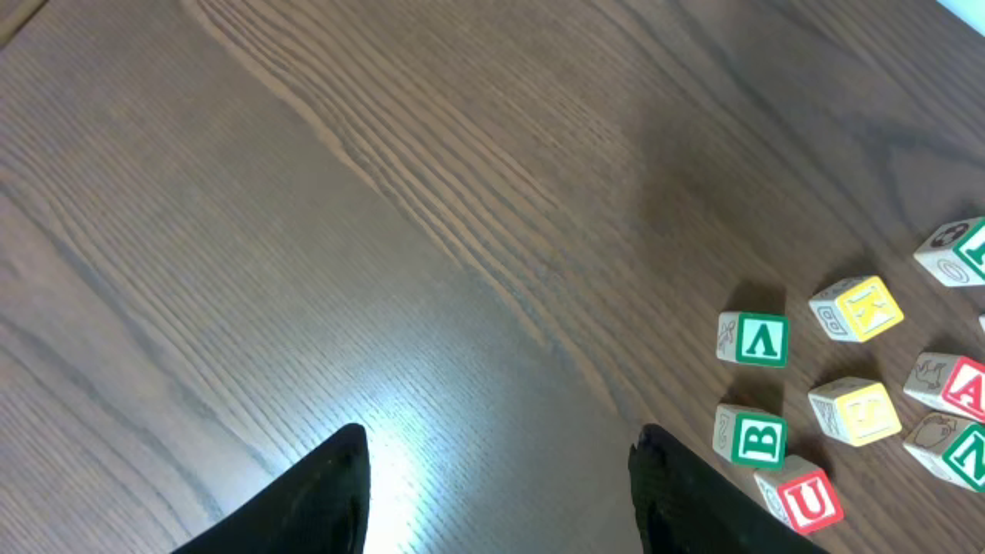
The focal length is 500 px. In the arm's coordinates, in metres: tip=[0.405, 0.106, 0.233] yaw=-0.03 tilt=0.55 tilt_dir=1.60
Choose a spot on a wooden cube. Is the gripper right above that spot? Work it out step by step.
Wooden cube: pixel (945, 383)
Spot straight below the gripper: (507, 363)
Offset right in the image: about 0.256 m
Offset up in the image: about -0.006 m
Image right, in the arm's axes = (cos(yaw), sin(yaw)) = (cos(-0.03), sin(-0.03)) = (1.000, -0.030)
Image up, in the arm's axes = (-sin(yaw), cos(yaw)) = (0.030, 1.000)
Move = offset right * image right + offset up * image up = 0.256 * (1.000, -0.030) + (-0.006) * (0.030, 1.000) = (0.256, -0.014) m
New position = tip + move = (0.405, 0.106) + (0.256, -0.014) = (0.661, 0.092) m
Distance to move = sqrt(0.256^2 + (-0.014)^2) = 0.256 m
Lined up (within 0.02 m)? 0.256 >= 0.02, so no
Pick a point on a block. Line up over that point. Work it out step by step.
Block: pixel (750, 430)
Spot straight below the gripper: (507, 363)
Offset right in the image: about 0.144 m
Offset up in the image: about -0.035 m
Image right, in the arm's axes = (cos(yaw), sin(yaw)) = (cos(-0.03), sin(-0.03)) = (1.000, -0.030)
Image up, in the arm's axes = (-sin(yaw), cos(yaw)) = (0.030, 1.000)
Move = offset right * image right + offset up * image up = 0.144 * (1.000, -0.030) + (-0.035) * (0.030, 1.000) = (0.143, -0.039) m
New position = tip + move = (0.405, 0.106) + (0.143, -0.039) = (0.548, 0.067) m
Distance to move = sqrt(0.143^2 + (-0.039)^2) = 0.148 m
Already lined up (within 0.02 m)? 0.148 >= 0.02, so no
